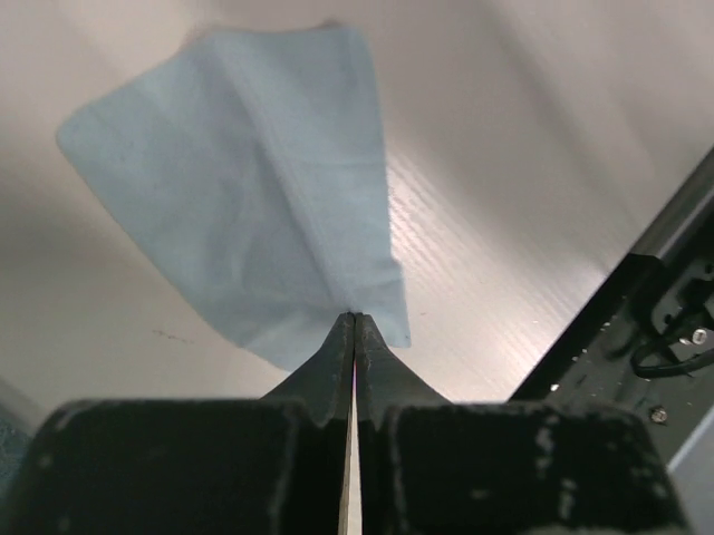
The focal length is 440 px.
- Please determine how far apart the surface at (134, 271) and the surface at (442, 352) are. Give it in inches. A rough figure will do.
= 6
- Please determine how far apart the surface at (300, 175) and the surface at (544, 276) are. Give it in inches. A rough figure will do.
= 6
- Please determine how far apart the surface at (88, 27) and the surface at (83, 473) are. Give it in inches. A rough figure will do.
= 7
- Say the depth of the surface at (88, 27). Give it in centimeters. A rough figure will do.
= 15
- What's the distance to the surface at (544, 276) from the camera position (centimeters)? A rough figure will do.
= 23
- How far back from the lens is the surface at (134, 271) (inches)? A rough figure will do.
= 7
